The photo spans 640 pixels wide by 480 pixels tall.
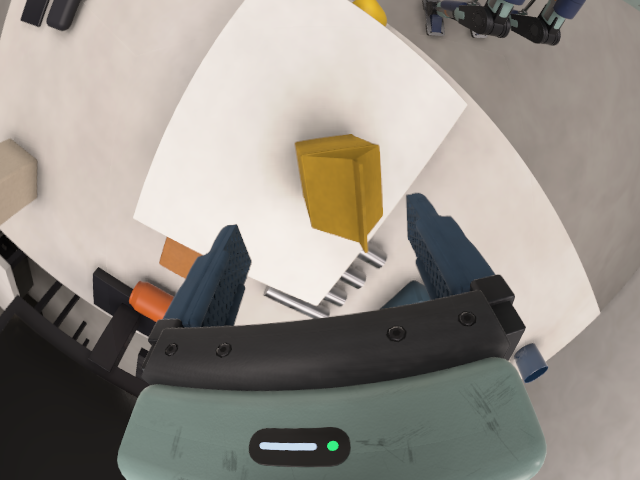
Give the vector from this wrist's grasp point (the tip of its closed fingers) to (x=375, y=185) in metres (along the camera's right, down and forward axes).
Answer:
(0.038, -0.034, 0.040)

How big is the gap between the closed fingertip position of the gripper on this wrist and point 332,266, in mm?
182

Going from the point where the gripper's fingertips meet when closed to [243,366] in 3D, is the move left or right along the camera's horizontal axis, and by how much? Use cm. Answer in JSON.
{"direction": "left", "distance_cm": 2.0}

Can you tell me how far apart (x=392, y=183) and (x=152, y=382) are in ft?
0.935

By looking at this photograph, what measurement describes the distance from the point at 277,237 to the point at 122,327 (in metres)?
0.417

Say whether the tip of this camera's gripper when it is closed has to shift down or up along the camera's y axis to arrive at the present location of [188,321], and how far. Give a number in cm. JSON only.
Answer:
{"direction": "down", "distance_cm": 3.6}

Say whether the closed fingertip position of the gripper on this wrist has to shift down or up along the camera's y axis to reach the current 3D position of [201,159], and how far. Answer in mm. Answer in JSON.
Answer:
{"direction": "up", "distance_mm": 76}

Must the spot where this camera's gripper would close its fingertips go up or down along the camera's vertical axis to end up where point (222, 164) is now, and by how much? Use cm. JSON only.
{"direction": "up", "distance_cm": 7.1}

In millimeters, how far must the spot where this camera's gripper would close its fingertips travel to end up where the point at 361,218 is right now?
27

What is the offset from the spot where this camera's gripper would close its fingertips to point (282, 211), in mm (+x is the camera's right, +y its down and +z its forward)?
(-42, -25, 136)

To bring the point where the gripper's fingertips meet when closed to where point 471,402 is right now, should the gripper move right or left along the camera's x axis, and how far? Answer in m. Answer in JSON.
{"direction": "right", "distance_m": 0.026}

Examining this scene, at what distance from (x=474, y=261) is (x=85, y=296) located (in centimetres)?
79.3

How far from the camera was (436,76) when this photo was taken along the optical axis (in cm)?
24.0

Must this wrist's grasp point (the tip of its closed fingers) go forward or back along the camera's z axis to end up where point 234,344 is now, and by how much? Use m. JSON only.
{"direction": "back", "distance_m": 0.089}

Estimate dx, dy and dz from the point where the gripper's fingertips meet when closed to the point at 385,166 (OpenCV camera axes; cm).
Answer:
(6.9, -7.4, 12.8)

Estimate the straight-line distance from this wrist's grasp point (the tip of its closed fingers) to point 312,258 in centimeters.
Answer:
17.1

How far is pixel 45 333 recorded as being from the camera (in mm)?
302

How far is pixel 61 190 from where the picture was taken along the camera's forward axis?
35.2 centimetres

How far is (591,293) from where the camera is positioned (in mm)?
497

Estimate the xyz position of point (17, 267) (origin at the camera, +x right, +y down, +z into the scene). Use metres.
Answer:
(-2.608, 0.237, 1.287)
